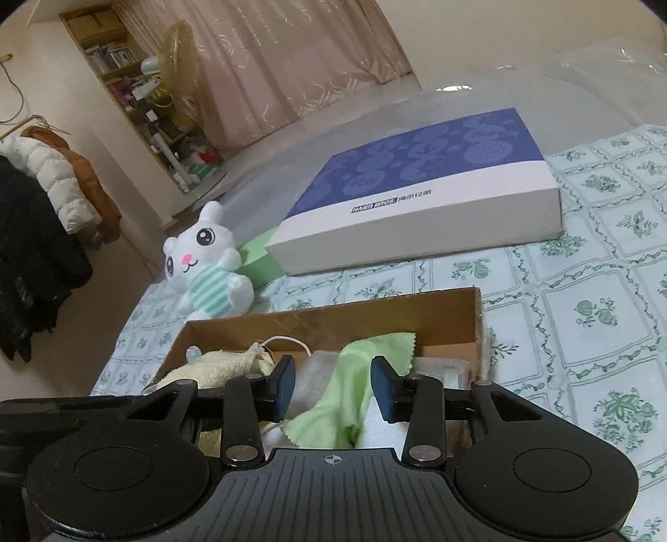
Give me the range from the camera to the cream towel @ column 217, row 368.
~242 mm
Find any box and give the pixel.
column 333, row 321
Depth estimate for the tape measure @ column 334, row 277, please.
Not in this picture
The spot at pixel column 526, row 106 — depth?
~464 mm
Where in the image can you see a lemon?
Not in this picture
